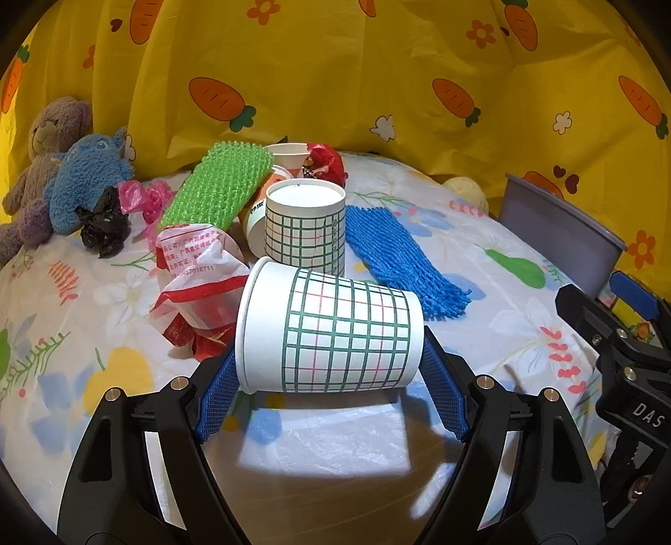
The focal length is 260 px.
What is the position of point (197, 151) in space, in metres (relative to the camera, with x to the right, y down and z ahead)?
(-0.261, -0.225, 0.408)

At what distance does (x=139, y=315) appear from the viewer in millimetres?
155

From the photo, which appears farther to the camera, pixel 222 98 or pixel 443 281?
pixel 222 98

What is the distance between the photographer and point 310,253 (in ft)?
0.503

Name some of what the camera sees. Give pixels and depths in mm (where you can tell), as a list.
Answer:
- brown bear [46,143]
- flowered bench cover [516,331]: 164 mm
- red wrapper [324,160]: 204 mm
- green foam net [219,191]
- crumpled red-and-white plastic bag [196,285]: 105 mm
- blue foam net [402,260]

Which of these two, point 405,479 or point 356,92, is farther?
point 356,92

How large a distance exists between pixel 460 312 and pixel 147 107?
530 millimetres

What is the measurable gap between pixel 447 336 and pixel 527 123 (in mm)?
671

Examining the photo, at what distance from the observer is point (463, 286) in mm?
209

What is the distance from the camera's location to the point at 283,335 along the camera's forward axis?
9.4cm

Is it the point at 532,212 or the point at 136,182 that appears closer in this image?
the point at 136,182

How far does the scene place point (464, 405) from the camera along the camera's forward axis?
0.065 meters

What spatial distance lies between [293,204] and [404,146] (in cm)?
47.4

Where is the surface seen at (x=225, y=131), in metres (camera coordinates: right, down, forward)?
(-0.227, -0.290, 0.456)

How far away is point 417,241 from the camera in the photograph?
267 mm

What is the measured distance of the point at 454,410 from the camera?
0.068m

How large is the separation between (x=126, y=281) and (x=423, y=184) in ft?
1.453

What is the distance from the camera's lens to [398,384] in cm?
10.7
